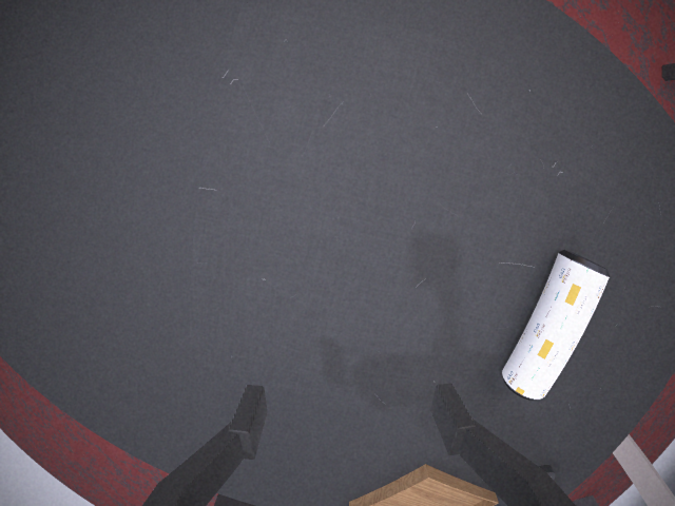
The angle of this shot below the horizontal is 73°.
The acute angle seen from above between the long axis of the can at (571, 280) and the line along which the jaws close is 77°.
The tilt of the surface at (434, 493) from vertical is 90°.
